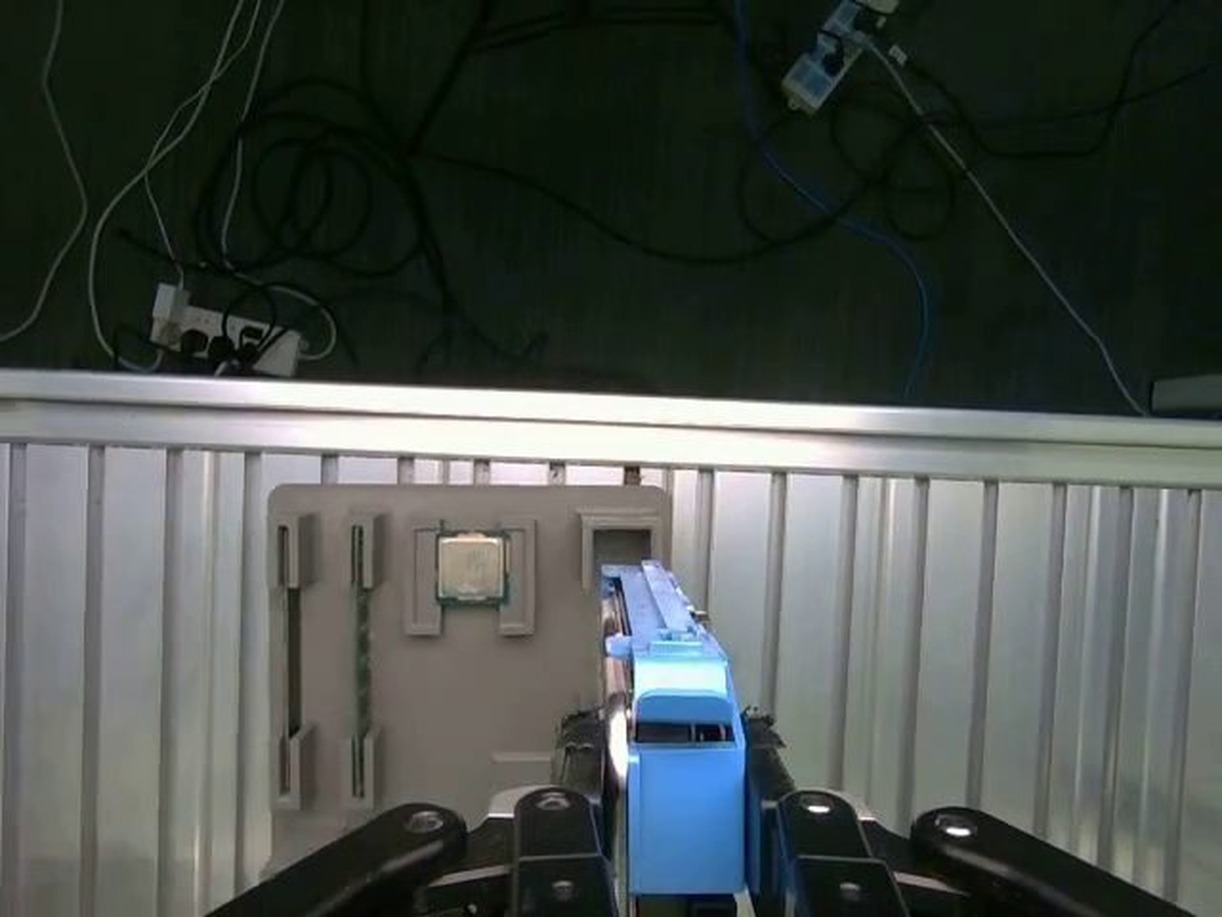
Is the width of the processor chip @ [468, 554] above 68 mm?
No
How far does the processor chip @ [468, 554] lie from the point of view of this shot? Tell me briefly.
Its depth is about 381 mm.
